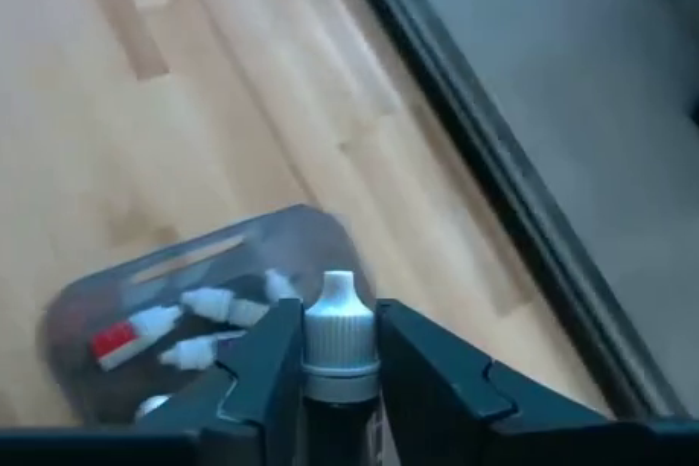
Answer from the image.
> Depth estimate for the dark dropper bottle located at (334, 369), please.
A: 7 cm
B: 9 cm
B
